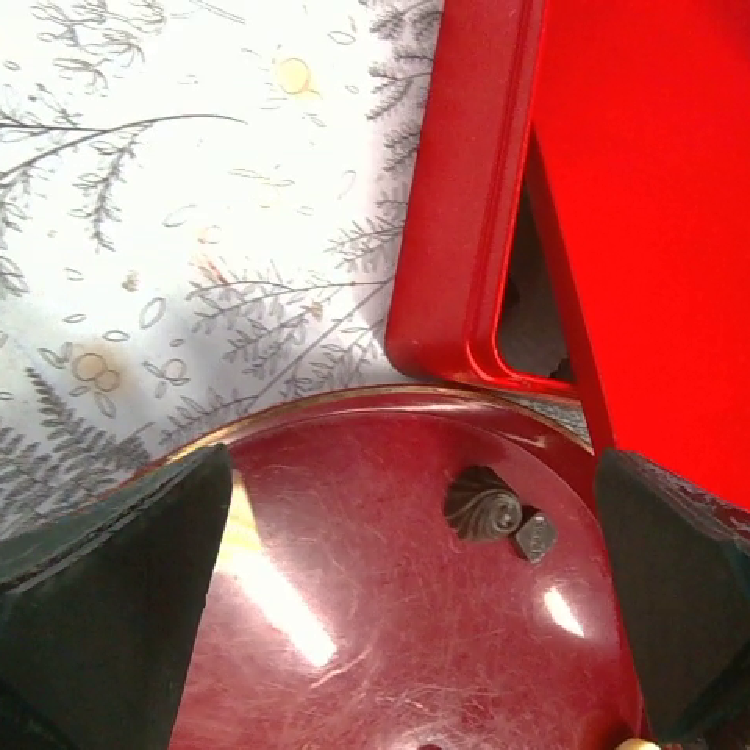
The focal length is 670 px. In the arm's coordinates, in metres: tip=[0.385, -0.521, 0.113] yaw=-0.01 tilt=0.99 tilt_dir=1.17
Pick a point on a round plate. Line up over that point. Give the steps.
Round plate: pixel (394, 639)
Spot straight below the gripper: (282, 439)
Error right in the picture ≈ 0.045 m
Error up in the picture ≈ -0.077 m
Picture right, in the arm's axes = (cos(yaw), sin(yaw)) = (cos(-0.01), sin(-0.01)) = (1.000, -0.010)
Picture up, in the arm's axes = (-sin(yaw), cos(yaw)) = (0.010, 1.000)
Move = error right × picture right + error up × picture up = 0.045 × (1.000, -0.010) + (-0.077) × (0.010, 1.000) = (0.044, -0.077) m
Goal = tip + move = (0.385, -0.521) + (0.044, -0.077) = (0.429, -0.598) m
Distance to move = √(0.044² + (-0.077)²) = 0.089 m
Lined up before moving (within 0.02 m)? 0.089 ≥ 0.02, so no
